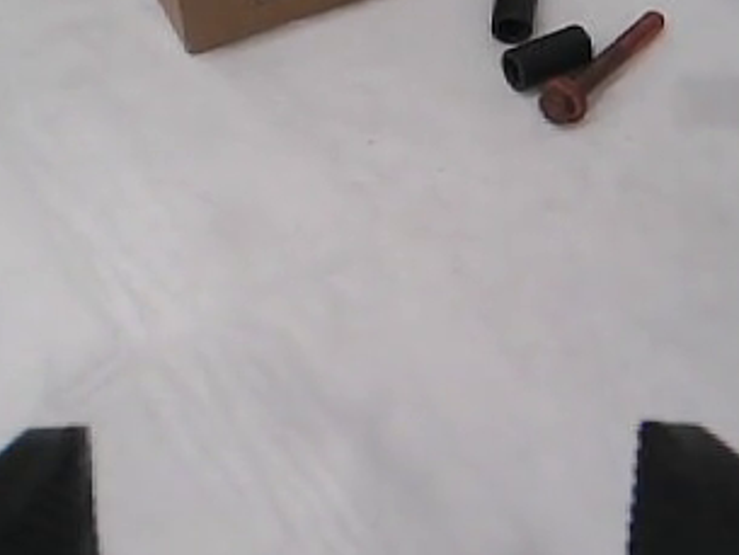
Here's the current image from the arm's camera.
Q: I want to know how far pixel (x=180, y=541) is from the camera. Measure in centimeters.
A: 39.5 centimeters
Q: Pixel (x=602, y=374) — depth (centimeters)?
A: 42.7 centimeters
Q: Say the depth of pixel (x=495, y=88). Measure in centimeters.
A: 49.3 centimeters
Q: What's the camera's distance to pixel (x=287, y=267) (centimeters)?
A: 44.8 centimeters
